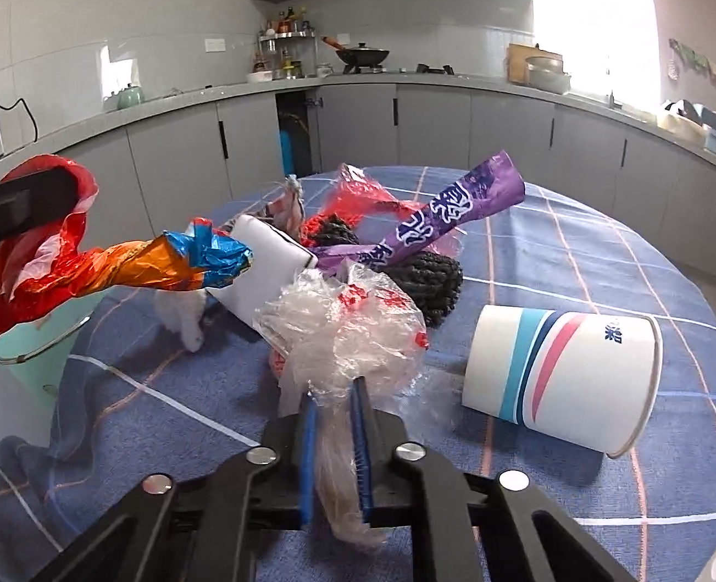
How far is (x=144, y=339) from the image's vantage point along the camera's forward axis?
0.191 metres

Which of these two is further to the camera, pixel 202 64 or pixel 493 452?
pixel 202 64

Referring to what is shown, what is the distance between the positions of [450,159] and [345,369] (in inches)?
69.90

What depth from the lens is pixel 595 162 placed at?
4.404ft

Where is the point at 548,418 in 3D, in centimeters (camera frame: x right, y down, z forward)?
(8.3, 5.3, 12.1)

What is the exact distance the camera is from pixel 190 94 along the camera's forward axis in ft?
2.794

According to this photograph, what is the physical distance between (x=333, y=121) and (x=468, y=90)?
76.3 centimetres

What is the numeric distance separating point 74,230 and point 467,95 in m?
1.778

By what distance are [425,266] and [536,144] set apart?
167.1 centimetres

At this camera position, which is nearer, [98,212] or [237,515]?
[237,515]

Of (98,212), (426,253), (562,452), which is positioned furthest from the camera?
(98,212)

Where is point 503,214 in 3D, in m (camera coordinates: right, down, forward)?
(0.174, -0.091, 0.372)

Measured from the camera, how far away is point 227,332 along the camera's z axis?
8.12 inches

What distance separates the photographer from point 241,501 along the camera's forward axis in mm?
56

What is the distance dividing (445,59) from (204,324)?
2285 millimetres

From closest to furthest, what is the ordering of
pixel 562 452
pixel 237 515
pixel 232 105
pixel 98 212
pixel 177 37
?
1. pixel 237 515
2. pixel 562 452
3. pixel 98 212
4. pixel 232 105
5. pixel 177 37

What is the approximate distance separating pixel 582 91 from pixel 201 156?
7.247 ft

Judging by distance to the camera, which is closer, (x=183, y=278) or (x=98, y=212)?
(x=183, y=278)

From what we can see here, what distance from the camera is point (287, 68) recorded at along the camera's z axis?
1940mm

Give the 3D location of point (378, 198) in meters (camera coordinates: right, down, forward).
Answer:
(0.018, -0.078, 0.278)

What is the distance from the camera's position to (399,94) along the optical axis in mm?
1541

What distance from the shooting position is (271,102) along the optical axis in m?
1.298

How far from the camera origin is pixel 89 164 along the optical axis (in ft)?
2.013
